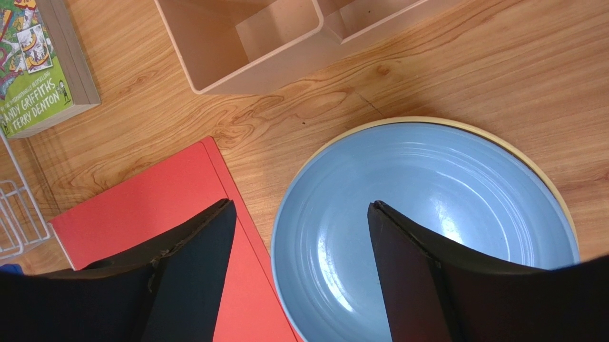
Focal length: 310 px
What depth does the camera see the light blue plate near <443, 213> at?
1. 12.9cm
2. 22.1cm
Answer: 2
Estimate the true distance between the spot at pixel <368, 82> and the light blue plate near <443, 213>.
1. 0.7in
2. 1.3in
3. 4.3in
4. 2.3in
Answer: 3
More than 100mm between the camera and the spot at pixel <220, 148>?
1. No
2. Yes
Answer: 2
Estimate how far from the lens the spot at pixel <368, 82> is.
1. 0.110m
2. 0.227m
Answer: 2
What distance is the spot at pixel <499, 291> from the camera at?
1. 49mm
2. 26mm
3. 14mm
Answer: 1
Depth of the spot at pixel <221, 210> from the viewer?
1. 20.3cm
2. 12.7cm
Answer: 2
